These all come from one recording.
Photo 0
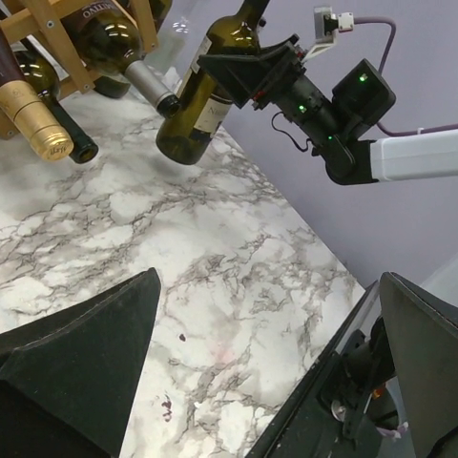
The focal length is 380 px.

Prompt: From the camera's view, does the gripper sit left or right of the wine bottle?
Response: right

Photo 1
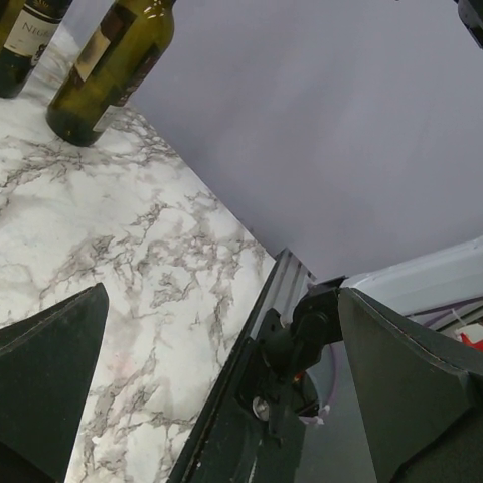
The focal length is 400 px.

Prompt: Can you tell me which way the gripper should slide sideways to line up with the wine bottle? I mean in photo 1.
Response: left

